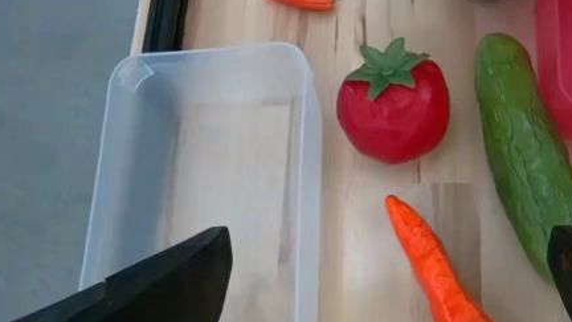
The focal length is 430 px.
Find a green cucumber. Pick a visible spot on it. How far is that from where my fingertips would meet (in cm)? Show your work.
Where the fingertips would meet: pixel (390, 249), depth ≈ 11.0 cm
Green cucumber: pixel (536, 183), depth ≈ 23.3 cm
Ahead = object depth - fingertip depth = 23.3 - 11.0 = 12.3 cm
Right of the fingertips ≈ 9.1 cm
Down from the fingertips ≈ -1.4 cm
Distance = √(ahead² + right² + down²) = √(12.3² + 9.1² + (-1.4)²) = 15.4 cm
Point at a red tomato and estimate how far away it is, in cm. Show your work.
Pixel: (395, 123)
Edge pixels: (343, 129), (447, 102)
Apparent size = √((447 - 343)² + (129 - 102)²) = 107 px
True size ≈ 6.1 cm
Distance from the camera = focal length × true size / apparent size = 430 × 6.1 / 107 = 24.5 cm
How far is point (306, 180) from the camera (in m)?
0.27
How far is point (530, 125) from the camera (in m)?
0.24
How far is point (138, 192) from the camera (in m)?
0.29
